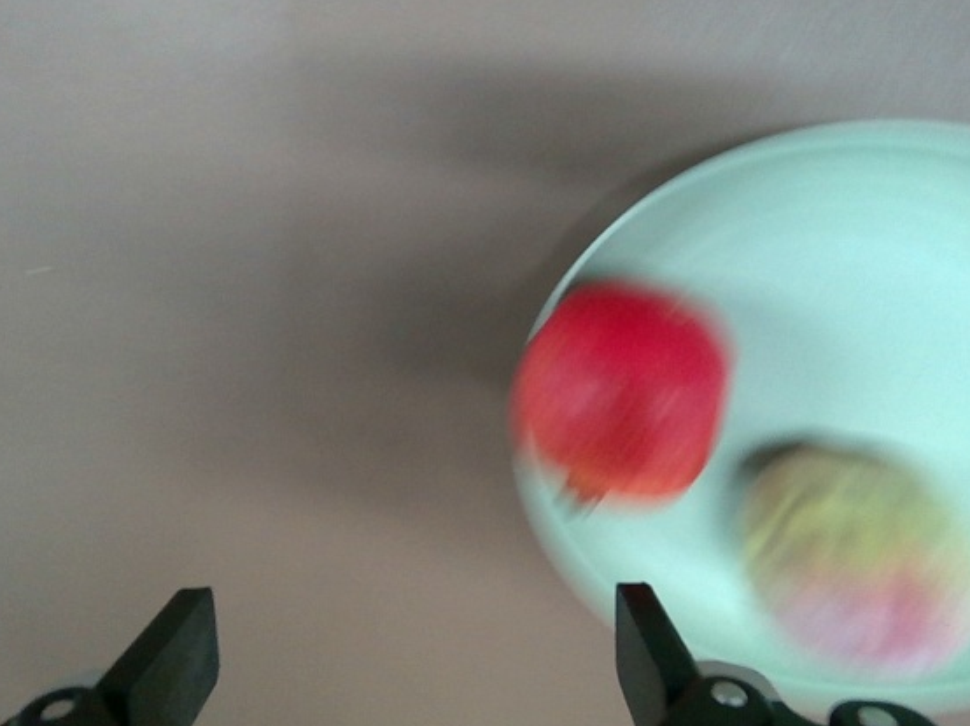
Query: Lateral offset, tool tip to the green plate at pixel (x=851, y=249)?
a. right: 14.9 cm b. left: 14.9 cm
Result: a. right: 14.9 cm
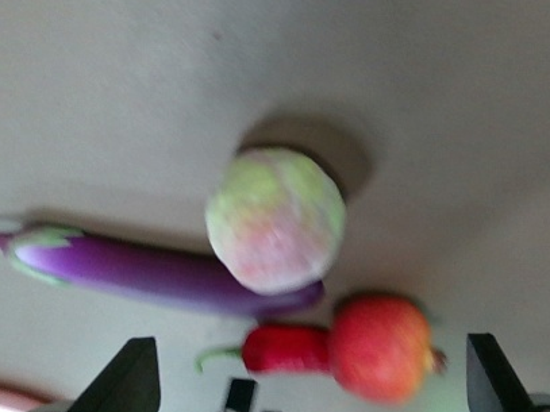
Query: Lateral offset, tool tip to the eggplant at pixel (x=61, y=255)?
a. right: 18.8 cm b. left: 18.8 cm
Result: b. left: 18.8 cm
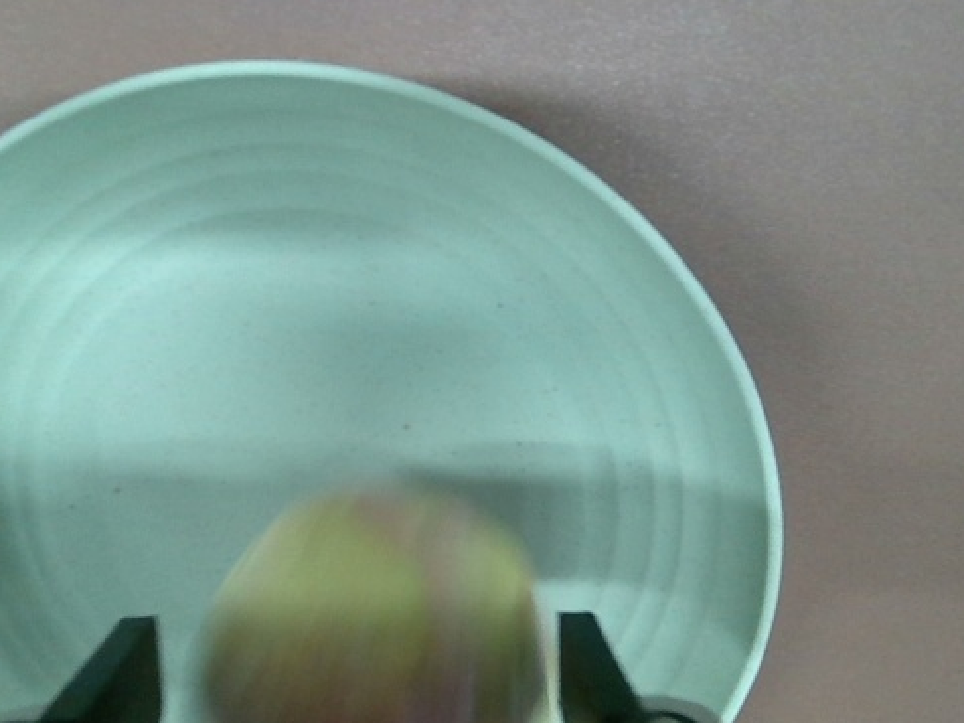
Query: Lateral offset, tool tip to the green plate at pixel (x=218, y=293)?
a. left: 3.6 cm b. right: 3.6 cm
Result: a. left: 3.6 cm
